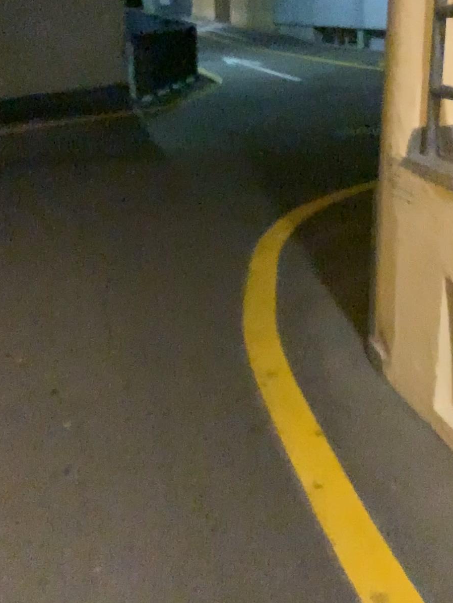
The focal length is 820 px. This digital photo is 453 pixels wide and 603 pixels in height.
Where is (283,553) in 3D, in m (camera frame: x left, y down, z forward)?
(-0.15, 0.69, 2.24)

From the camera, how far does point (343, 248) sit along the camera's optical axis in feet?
15.3

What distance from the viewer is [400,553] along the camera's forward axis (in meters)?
2.23

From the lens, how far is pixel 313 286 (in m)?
4.13

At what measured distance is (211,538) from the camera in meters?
2.31

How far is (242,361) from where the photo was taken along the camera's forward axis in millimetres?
3371

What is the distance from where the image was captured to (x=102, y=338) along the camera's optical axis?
361cm

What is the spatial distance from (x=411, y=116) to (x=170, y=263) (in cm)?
200

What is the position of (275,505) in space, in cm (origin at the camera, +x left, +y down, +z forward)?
(-15, 61, 245)

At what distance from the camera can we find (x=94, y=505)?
2.46 meters

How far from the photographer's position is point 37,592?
211 centimetres

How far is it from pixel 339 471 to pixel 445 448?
15.0 inches

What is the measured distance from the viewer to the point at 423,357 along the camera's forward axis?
2.94 m

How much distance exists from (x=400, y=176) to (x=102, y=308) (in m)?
1.68

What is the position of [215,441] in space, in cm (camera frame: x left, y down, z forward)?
(4, 48, 280)
